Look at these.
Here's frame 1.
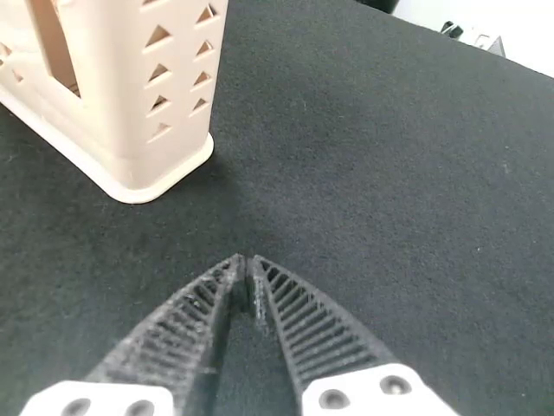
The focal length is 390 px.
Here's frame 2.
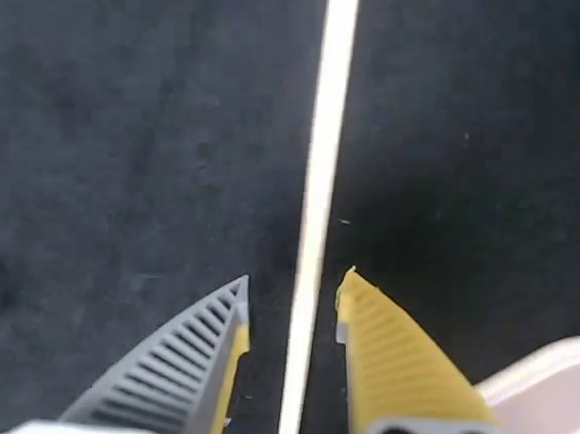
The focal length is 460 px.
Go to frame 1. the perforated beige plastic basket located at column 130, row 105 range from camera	153 millimeters
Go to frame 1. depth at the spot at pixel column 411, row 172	249 millimeters
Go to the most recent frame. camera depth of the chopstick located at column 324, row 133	116 millimeters
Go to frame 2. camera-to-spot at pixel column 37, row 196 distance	120 millimeters
